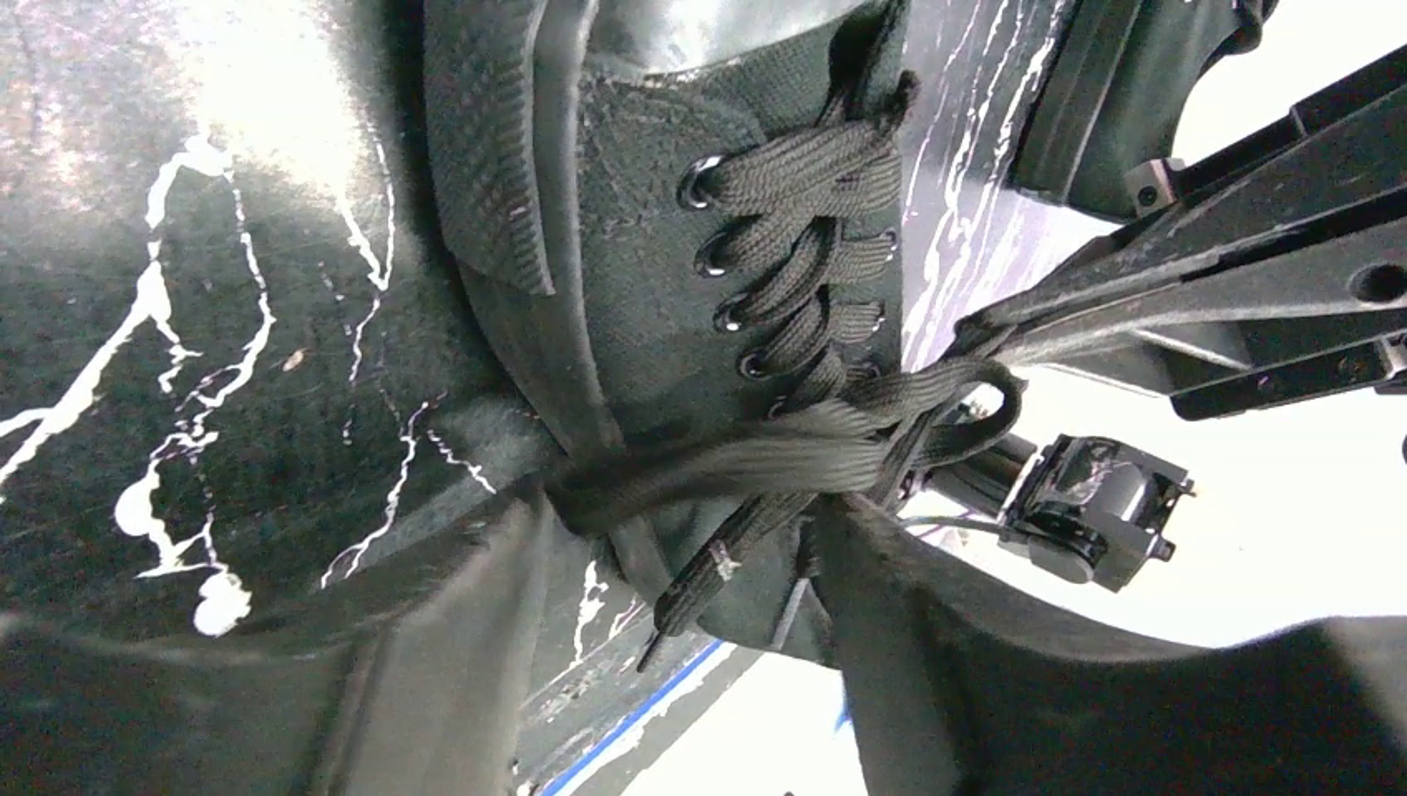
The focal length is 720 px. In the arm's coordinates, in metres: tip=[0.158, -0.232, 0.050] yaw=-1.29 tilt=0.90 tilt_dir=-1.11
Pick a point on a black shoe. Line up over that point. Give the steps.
Black shoe: at (1140, 48)
Going straight down, the gripper lands at: (567, 421)
Gap right in the picture: about 0.324 m
Gap up in the picture: about 0.019 m
Picture right, in the arm's axes = (cos(yaw), sin(yaw)) = (cos(-1.29), sin(-1.29)) = (0.277, -0.961)
Picture up, in the arm's axes = (-sin(yaw), cos(yaw)) = (0.961, 0.277)
Move = gap right * picture right + gap up * picture up = 0.324 * (0.277, -0.961) + 0.019 * (0.961, 0.277) = (0.108, -0.306) m
New position = tip + move = (0.158, -0.232) + (0.108, -0.306) = (0.266, -0.538) m
Distance to move = sqrt(0.108^2 + (-0.306)^2) = 0.324 m
Already lined up (within 0.02 m)? 0.324 >= 0.02, so no
